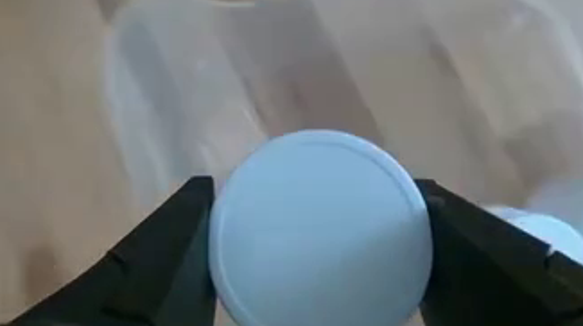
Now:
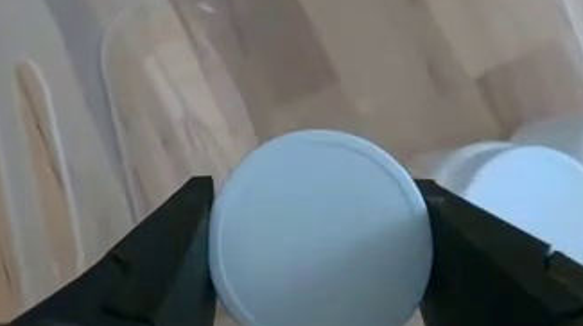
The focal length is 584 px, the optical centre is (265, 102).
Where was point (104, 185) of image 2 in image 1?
hidden
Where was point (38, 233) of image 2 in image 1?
hidden
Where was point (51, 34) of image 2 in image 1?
[142, 110]
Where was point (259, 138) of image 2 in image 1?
hidden
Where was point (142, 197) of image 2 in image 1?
hidden
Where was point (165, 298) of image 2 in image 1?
on the gripper
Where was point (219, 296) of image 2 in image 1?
on the gripper
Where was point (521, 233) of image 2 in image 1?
on the gripper
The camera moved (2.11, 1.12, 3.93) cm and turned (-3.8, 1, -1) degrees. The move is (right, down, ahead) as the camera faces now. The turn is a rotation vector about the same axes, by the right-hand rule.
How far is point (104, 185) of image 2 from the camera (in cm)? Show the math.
Same point in image 1: hidden, so can't triangulate
Depth by eye: about 20.8 cm
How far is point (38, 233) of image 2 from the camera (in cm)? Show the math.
Same point in image 1: hidden, so can't triangulate
Depth by eye: about 20.6 cm
